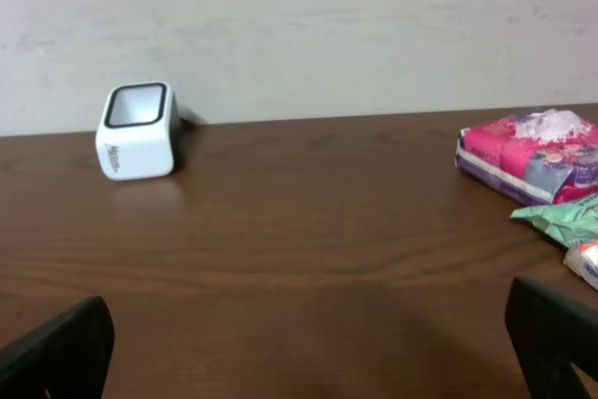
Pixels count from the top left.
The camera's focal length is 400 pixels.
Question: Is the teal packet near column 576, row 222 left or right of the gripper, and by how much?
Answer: 22.9 cm to the right

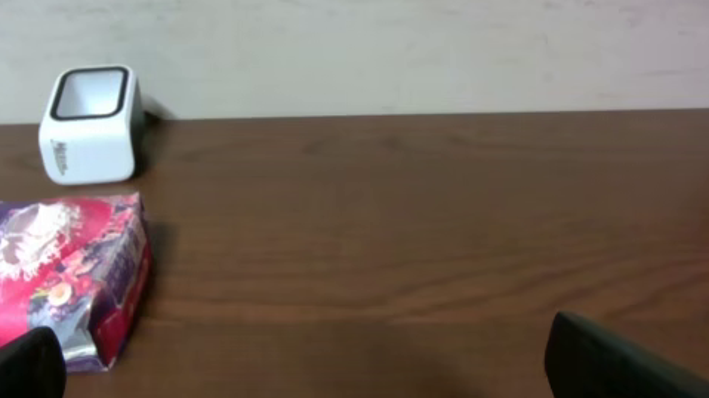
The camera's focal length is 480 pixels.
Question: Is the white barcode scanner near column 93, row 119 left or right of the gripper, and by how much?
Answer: 19.7 cm to the left

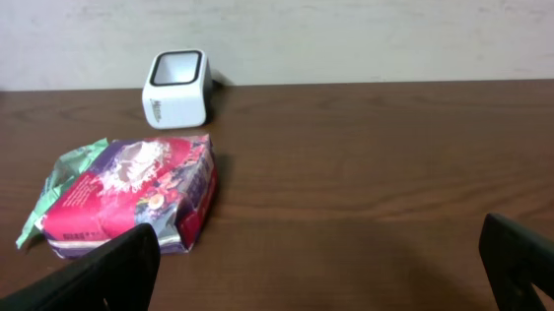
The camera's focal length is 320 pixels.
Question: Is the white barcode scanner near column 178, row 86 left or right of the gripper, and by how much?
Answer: 19.6 cm to the left

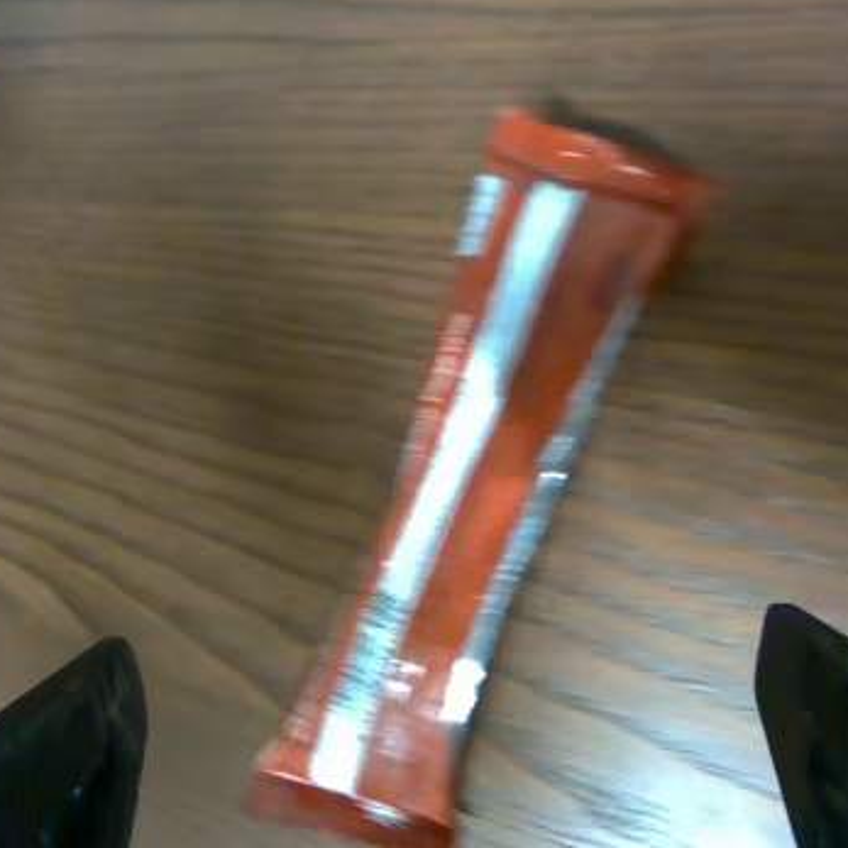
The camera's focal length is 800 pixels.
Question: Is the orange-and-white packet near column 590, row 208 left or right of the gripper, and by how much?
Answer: 3.5 cm to the right

